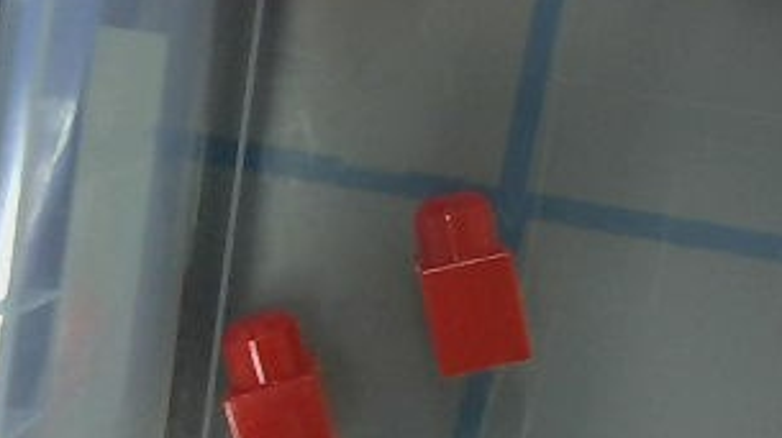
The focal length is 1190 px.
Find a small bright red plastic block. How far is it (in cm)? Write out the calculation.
Location: (465, 267)
Edges: (449, 194), (487, 367)
Size in the image = √((487 - 449)² + (367 - 194)²) = 177 px
True size ≈ 5.8 cm
Distance from the camera = focal length · true size / size in the image = 1190 · 5.8 / 177 = 39.0 cm
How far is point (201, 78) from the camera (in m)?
0.394
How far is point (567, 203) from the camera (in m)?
0.421
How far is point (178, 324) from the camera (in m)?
0.409
